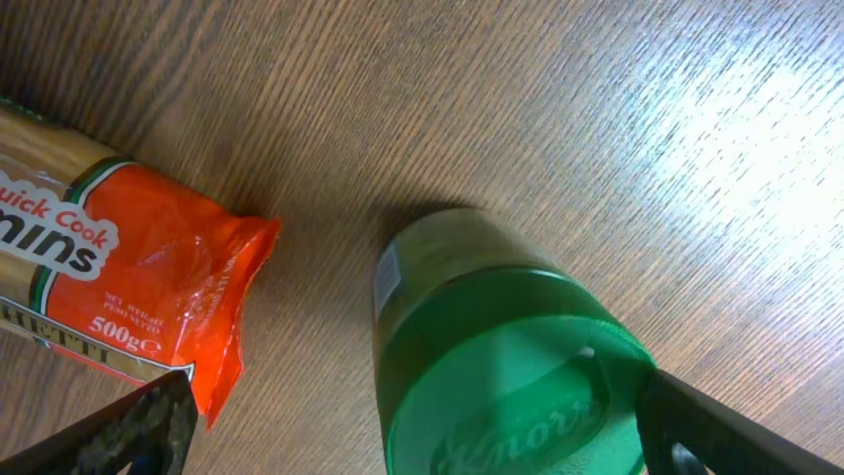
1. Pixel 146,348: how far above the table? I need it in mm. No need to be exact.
37 millimetres
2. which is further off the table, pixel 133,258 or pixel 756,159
pixel 133,258
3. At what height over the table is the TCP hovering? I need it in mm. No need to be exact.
83 millimetres
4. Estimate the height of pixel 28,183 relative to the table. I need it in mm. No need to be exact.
32 millimetres
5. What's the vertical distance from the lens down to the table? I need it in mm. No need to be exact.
159 millimetres
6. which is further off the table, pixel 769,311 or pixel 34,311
pixel 34,311
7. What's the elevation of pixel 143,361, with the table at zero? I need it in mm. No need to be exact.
36 millimetres
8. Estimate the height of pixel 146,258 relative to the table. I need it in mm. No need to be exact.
35 millimetres
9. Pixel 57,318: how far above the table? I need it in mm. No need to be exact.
36 millimetres
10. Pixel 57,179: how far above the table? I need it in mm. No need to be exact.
29 millimetres
